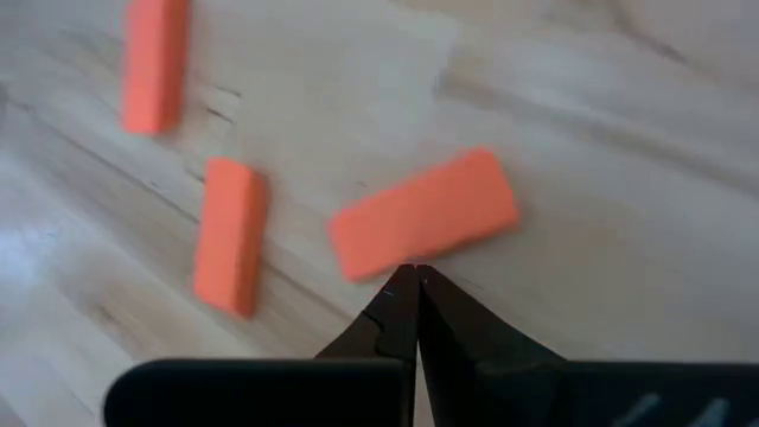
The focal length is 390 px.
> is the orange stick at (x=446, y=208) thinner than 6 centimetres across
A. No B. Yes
B.
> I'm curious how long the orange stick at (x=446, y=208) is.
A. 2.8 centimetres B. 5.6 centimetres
B.
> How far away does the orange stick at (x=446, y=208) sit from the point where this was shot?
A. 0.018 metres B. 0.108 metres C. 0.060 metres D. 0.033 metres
B.
